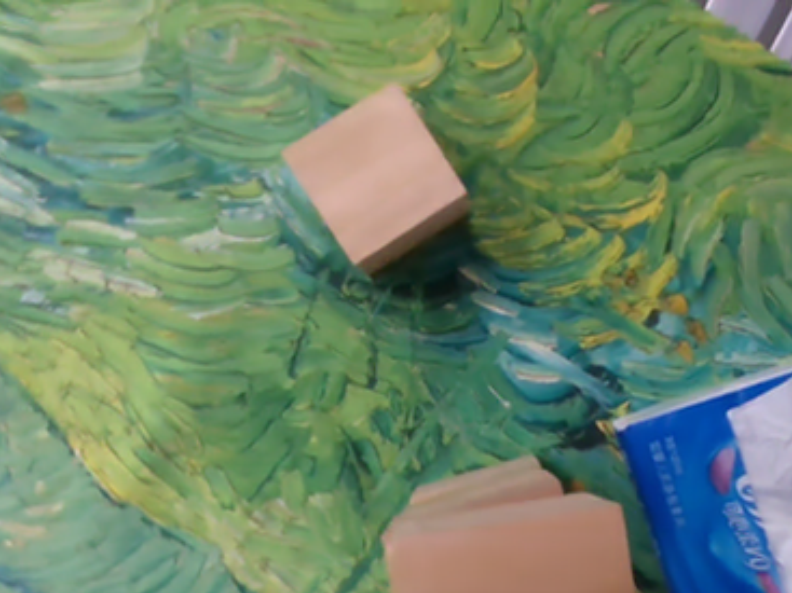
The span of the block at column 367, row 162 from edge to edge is 6 cm.
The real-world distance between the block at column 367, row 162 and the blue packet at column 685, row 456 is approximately 20 cm.
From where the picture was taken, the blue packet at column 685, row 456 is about 45 cm away.
